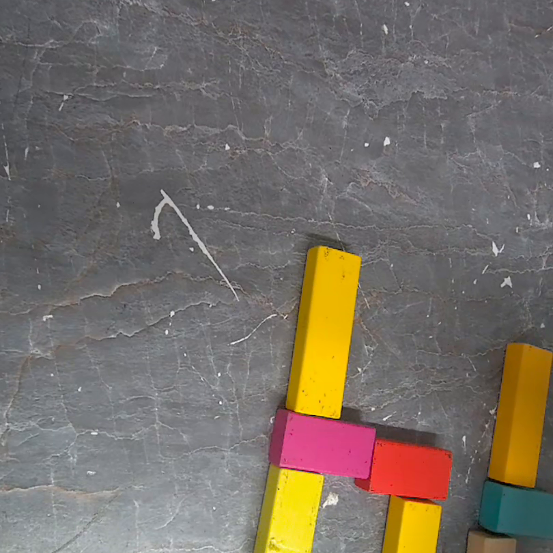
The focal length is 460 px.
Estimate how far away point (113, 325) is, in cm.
23.7
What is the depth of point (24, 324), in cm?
22.3
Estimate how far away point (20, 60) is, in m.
0.226
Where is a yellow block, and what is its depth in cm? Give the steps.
Pixel: (527, 368)
Endpoints: (510, 484), (531, 346)
Apparent span = sqrt((531 - 510)**2 + (484 - 346)**2) = 140 px
Real span ~ 9.0 cm
Distance = focal length * real span / apparent span = 460 * 9.0 / 140 = 29.6 cm
